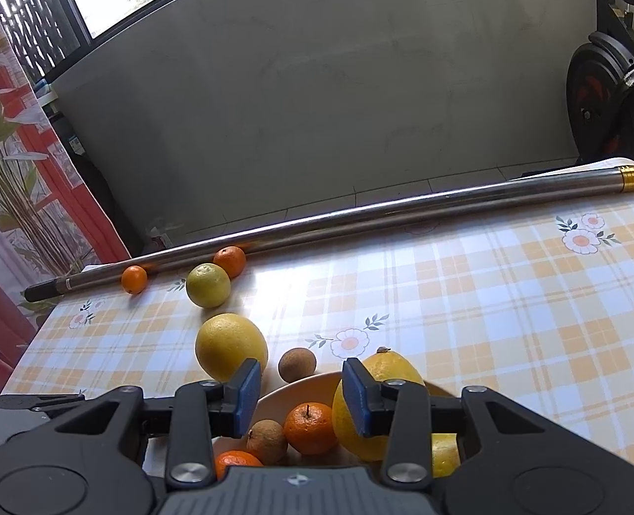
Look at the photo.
Which lies at the greater depth: point (206, 80) or point (381, 258)?
Answer:
Point (206, 80)
Camera-to-point (328, 192) range?
Answer:
151 centimeters
the depth at point (449, 85)?
Answer:
116 centimeters
